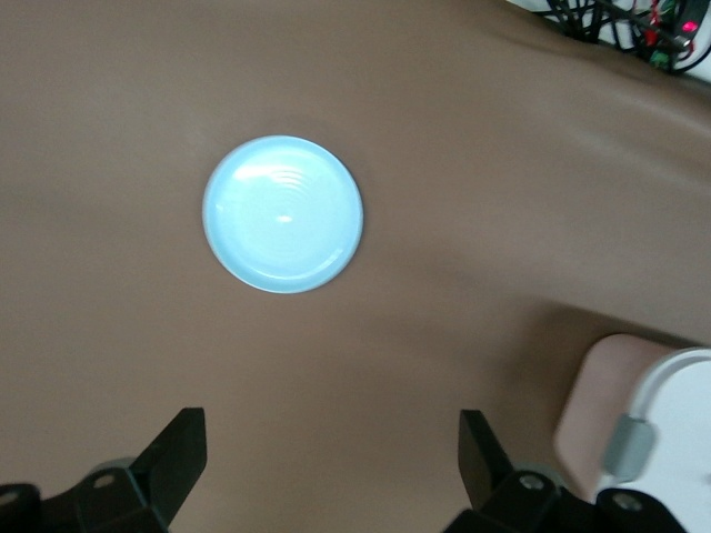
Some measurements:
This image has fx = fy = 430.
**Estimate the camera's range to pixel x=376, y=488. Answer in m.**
Its depth is about 0.587 meters.

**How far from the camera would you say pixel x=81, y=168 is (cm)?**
The camera is 50.8 centimeters from pixel x=81, y=168.

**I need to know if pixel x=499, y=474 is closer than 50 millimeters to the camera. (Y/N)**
N

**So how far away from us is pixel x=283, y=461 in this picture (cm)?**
Its depth is about 57.5 centimeters.

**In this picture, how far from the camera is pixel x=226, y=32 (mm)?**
494 millimeters.

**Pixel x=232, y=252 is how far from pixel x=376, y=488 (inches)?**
Roughly 14.6 inches.

